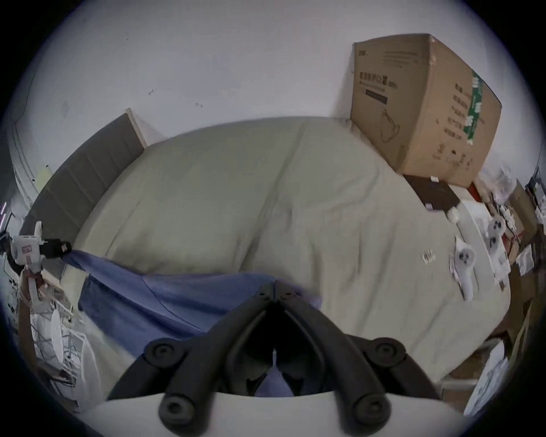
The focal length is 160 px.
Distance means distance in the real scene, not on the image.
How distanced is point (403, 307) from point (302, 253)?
22.2cm

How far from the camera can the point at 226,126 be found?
86.3 centimetres

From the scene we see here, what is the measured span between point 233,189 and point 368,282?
39.0 cm

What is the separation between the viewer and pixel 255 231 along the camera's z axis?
336 millimetres

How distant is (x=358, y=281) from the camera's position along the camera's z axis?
245 millimetres

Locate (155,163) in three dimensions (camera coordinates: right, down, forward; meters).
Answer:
(-0.628, -0.294, 0.679)

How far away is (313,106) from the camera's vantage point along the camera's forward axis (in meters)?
0.783

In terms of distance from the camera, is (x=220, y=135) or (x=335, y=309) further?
(x=220, y=135)

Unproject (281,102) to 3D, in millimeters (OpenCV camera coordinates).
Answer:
(48, -671, 778)

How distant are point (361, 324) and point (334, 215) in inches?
9.00

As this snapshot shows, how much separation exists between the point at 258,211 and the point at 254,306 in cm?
30.0

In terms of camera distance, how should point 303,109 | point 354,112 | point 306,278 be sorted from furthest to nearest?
point 303,109, point 354,112, point 306,278

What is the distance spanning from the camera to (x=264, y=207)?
1.240 feet

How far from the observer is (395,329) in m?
0.176

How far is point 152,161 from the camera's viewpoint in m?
0.715

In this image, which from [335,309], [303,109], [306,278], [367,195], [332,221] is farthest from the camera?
[303,109]

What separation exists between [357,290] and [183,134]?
1247mm

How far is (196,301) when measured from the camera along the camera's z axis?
21.1 cm

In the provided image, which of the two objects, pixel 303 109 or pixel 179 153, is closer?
pixel 179 153

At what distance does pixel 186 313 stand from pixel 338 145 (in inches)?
27.50

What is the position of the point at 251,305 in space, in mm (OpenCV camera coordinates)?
(-12, 47, 79)

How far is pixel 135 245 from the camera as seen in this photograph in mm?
340

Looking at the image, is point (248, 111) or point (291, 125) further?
point (248, 111)
